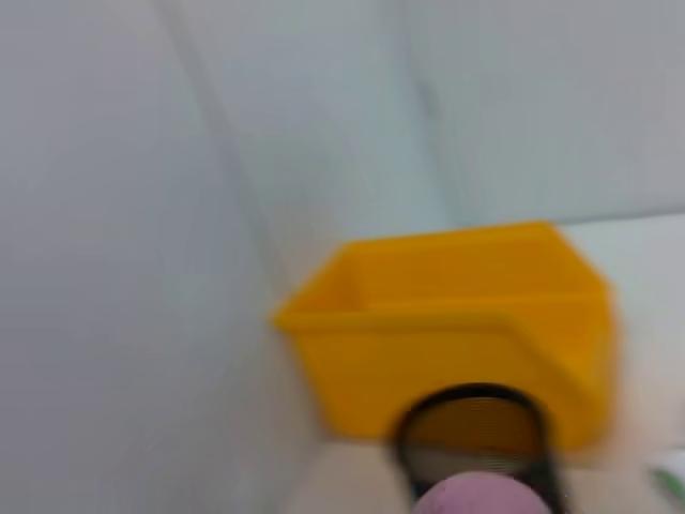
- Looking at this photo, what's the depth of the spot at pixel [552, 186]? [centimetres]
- 75.1 centimetres.
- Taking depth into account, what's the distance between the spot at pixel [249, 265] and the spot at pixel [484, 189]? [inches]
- 16.1 inches.
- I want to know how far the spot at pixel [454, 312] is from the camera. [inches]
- 15.6 inches.
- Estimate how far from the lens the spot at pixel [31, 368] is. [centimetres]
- 32.1 centimetres.
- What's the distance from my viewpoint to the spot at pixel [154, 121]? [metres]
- 0.402 metres.
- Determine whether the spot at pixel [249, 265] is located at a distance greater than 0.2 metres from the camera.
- Yes.
